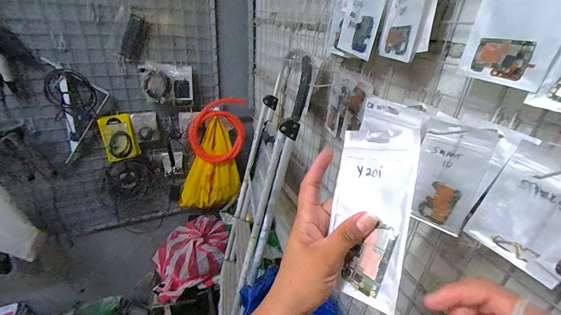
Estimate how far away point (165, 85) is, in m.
1.170
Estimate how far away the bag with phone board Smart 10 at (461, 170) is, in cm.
39.6
